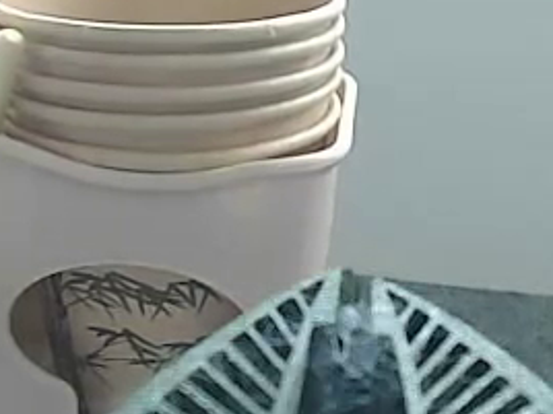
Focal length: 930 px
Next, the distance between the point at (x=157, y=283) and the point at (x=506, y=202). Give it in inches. Estimated: 12.1 inches.
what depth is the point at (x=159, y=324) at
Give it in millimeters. Roughly 197 millimeters.
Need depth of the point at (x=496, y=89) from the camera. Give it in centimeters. Somewhere near 44.3 centimeters.
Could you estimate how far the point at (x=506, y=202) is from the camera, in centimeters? That's 46.4 centimeters.
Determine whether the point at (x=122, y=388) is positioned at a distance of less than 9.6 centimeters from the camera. No.
